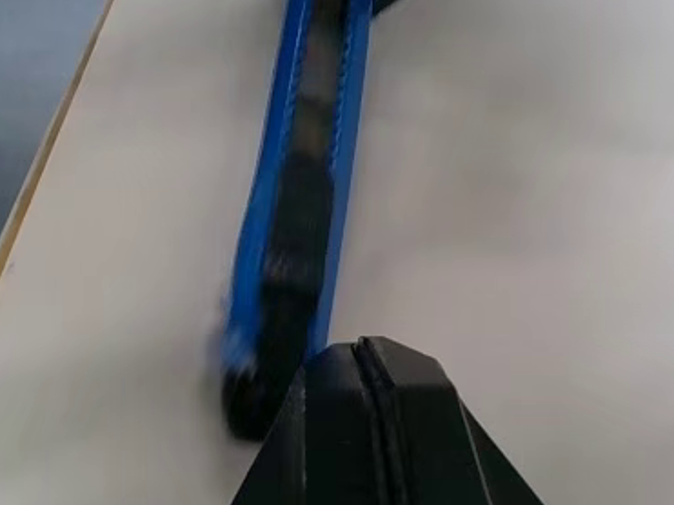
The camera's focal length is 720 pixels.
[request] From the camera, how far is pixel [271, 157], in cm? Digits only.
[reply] 11.7
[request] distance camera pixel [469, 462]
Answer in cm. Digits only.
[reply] 6.6
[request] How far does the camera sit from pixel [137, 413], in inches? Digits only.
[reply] 4.0
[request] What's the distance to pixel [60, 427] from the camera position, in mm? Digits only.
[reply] 98
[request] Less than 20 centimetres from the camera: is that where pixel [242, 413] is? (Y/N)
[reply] Y.
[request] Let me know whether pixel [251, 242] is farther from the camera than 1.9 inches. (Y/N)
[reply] Y.
